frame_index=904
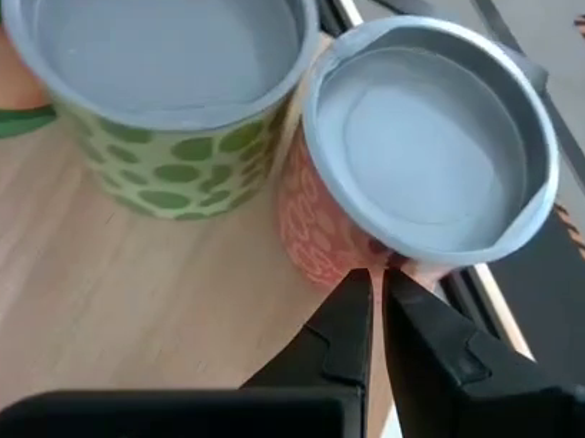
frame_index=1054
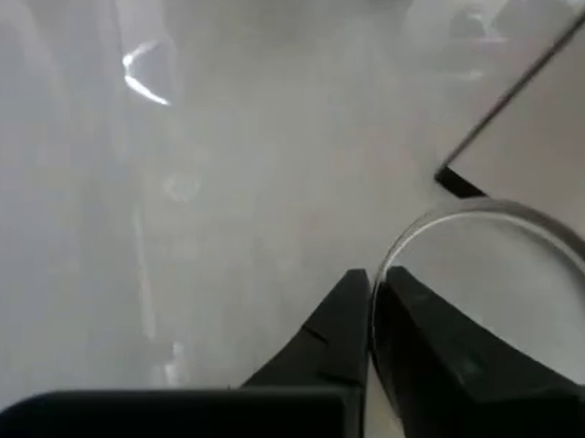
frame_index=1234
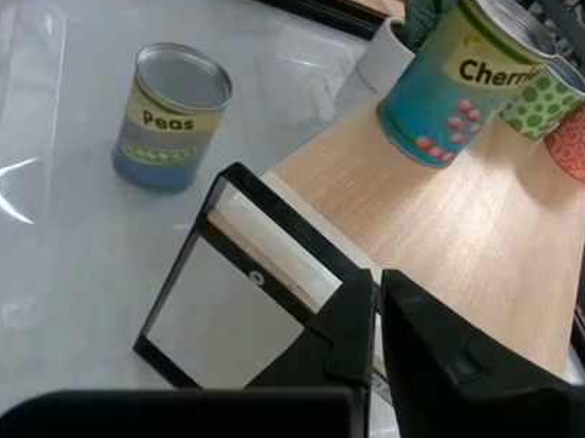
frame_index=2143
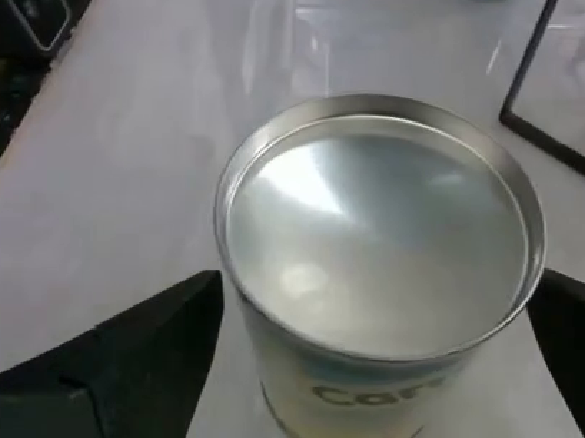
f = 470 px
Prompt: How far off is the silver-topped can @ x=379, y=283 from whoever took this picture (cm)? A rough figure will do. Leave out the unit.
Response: 10

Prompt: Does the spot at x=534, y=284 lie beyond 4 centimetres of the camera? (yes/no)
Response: Yes.

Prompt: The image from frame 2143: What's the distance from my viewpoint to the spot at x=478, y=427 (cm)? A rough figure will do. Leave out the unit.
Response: 16

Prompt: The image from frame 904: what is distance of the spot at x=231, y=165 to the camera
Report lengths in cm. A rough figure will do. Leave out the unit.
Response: 12

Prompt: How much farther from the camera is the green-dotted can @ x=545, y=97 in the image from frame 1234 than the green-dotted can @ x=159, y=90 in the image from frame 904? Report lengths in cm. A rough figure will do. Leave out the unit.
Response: 27

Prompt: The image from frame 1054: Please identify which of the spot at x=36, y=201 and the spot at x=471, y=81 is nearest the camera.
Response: spot at x=36, y=201

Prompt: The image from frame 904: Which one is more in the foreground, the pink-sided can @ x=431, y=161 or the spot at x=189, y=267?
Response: pink-sided can @ x=431, y=161

